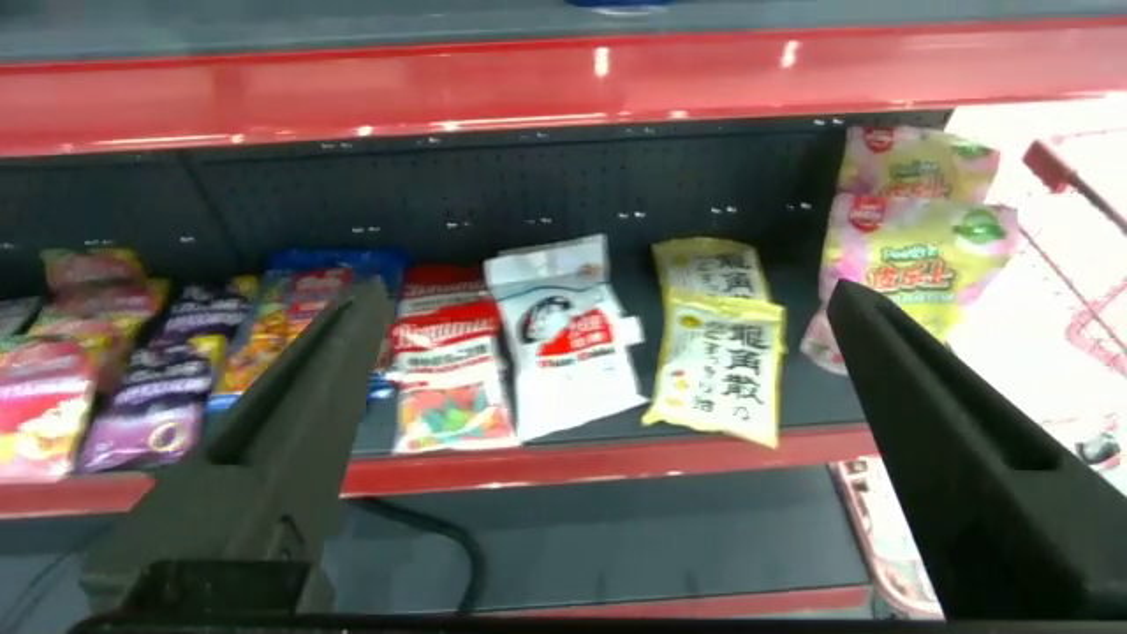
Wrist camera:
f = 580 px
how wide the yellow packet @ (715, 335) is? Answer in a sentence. It's about 12.8 centimetres across.
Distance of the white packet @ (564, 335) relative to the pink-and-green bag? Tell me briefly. Straight line: 35.6 centimetres.
